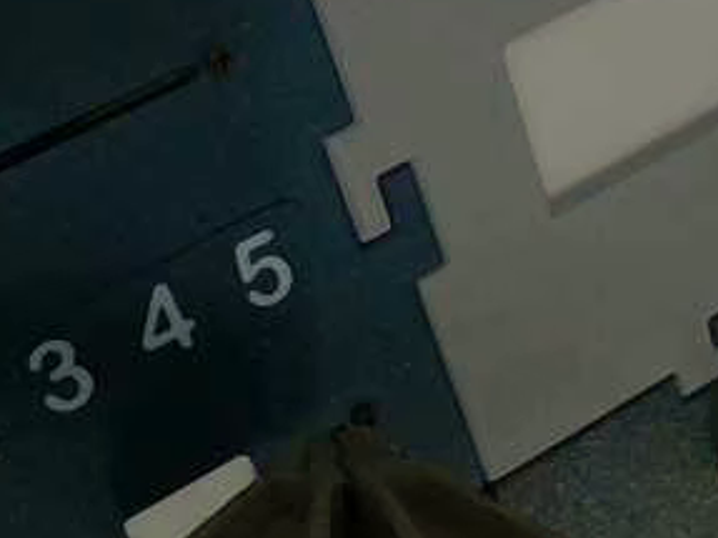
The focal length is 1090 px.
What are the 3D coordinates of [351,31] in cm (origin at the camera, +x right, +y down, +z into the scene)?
(-0.1, -3.1, 14.3)

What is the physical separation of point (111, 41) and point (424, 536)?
0.069m

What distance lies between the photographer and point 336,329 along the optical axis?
0.497 feet

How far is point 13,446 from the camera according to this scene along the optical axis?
0.443ft

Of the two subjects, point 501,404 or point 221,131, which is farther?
point 501,404

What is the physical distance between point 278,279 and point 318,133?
20 mm

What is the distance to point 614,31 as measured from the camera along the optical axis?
161mm

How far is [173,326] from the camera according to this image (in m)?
0.141

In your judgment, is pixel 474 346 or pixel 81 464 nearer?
pixel 81 464

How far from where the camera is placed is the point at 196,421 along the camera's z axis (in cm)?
14.5

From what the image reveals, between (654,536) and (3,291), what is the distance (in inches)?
4.60

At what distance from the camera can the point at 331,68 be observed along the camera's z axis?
143mm

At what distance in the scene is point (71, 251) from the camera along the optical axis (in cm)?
13.3

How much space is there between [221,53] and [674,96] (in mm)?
72

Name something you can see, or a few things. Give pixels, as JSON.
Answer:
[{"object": "bottom slider", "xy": [193, 511]}]

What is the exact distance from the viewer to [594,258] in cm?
16.8

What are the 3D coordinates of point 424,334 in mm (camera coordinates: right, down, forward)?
(9, 9, 158)

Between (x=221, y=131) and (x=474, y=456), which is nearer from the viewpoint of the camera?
(x=221, y=131)
